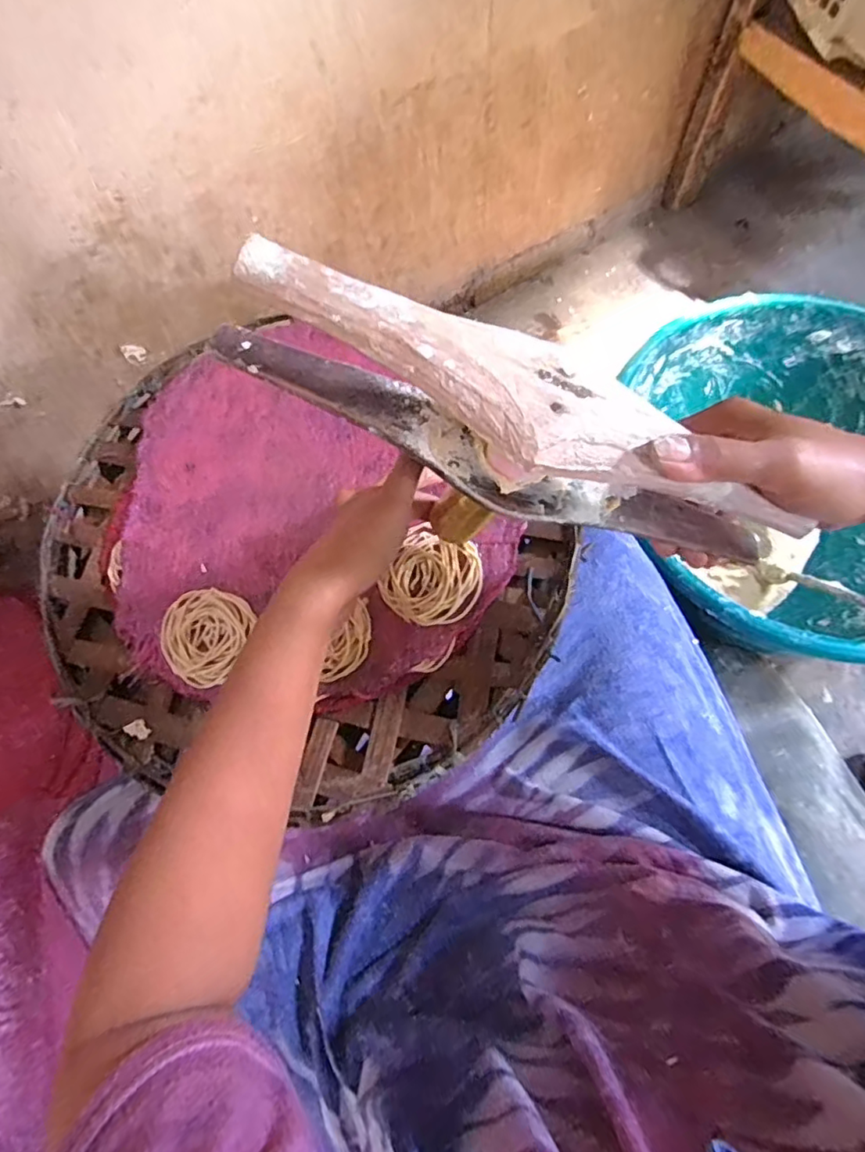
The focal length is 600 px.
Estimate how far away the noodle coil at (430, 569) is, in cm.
43.7
